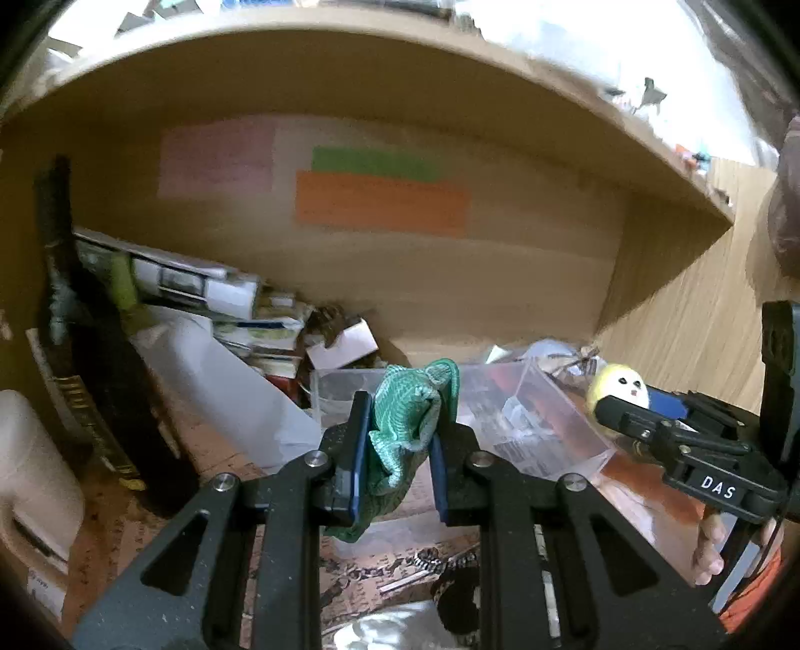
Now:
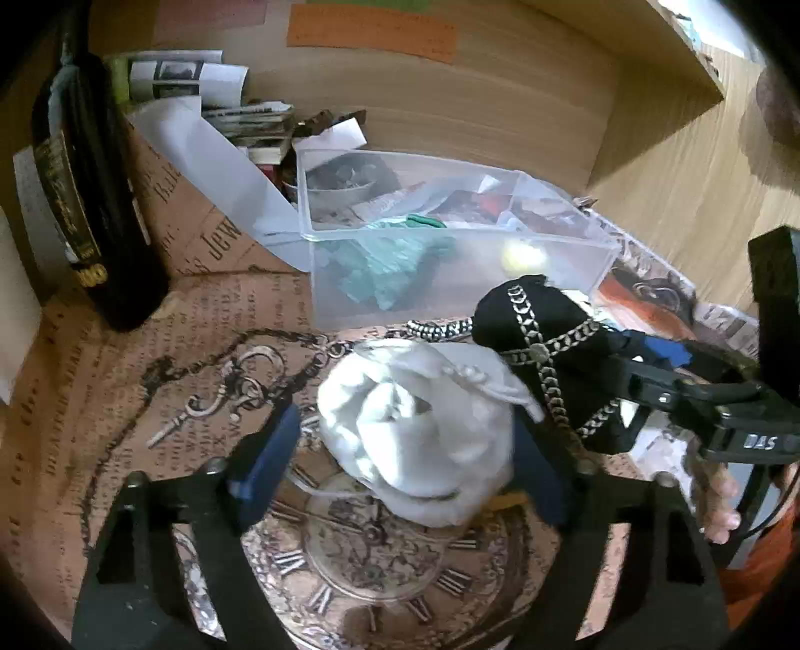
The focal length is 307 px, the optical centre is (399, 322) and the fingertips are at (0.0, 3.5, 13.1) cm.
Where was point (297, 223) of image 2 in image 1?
[313, 433]
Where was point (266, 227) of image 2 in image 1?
[286, 437]
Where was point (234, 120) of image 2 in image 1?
[247, 334]
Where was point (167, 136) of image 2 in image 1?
[183, 359]
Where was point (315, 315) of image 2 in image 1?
[335, 543]
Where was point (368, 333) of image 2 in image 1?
[380, 561]
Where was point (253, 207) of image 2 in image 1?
[272, 422]
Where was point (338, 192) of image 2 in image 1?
[351, 400]
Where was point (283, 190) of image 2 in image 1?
[298, 395]
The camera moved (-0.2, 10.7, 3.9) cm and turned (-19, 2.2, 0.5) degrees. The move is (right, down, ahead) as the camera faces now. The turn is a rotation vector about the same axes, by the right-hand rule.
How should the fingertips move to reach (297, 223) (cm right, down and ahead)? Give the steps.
In image 1: (313, 433)
Lens distortion: too large to triangulate
Estimated depth ≈ 26.7 cm
Right of the camera ≈ -9.6 cm
Down from the camera ≈ -9.3 cm
From the fingertips = (right, down, depth) − fingertips = (-9.6, -9.3, 26.7) − (0.0, 3.5, 13.1) = (-9.6, -12.8, 13.6) cm
Would the fingertips close on that exact spot? no
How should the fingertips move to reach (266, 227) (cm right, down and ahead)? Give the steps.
In image 1: (286, 437)
Lens distortion: too large to triangulate
Estimated depth ≈ 25.1 cm
Right of the camera ≈ -12.0 cm
Down from the camera ≈ -8.6 cm
From the fingertips = (right, down, depth) − fingertips = (-12.0, -8.6, 25.1) − (0.0, 3.5, 13.1) = (-12.0, -12.1, 12.0) cm
Would the fingertips close on that exact spot? no
